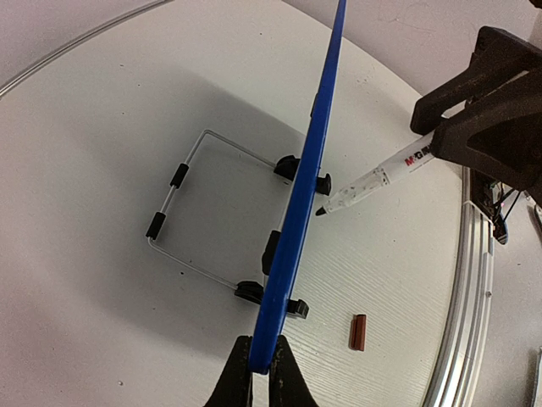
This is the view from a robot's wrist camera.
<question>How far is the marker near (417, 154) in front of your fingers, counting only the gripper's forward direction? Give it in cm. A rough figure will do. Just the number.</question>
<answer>4</answer>
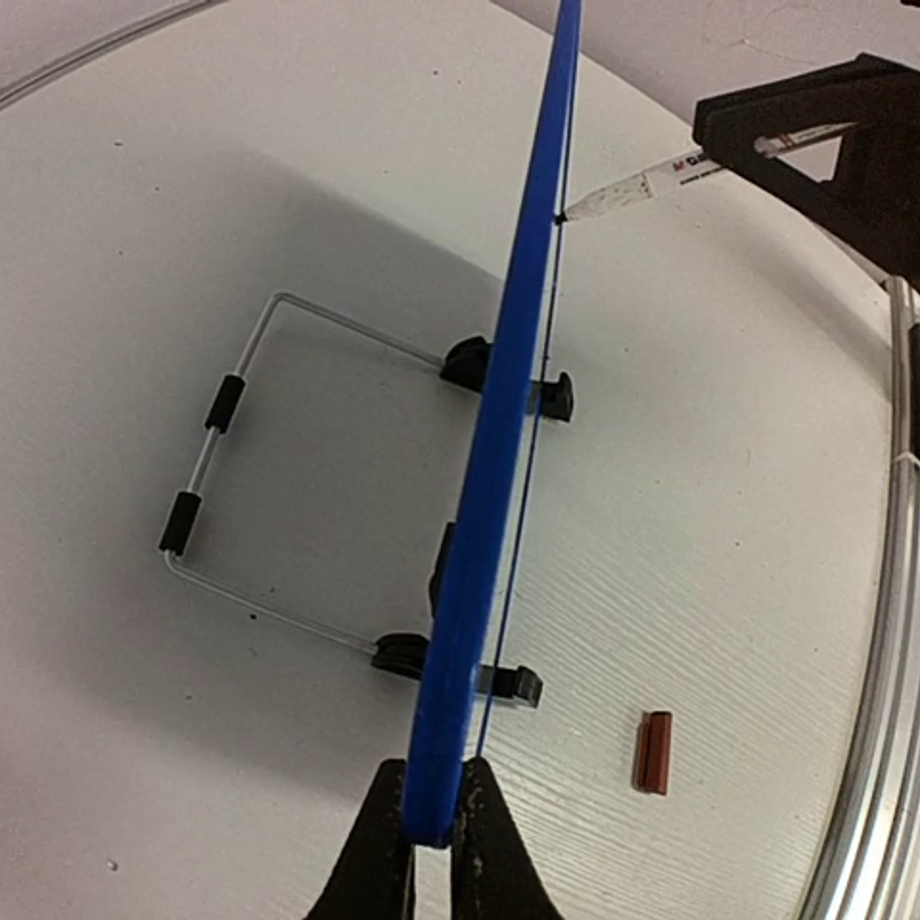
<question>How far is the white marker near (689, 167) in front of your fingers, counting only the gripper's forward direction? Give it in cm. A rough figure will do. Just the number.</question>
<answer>14</answer>
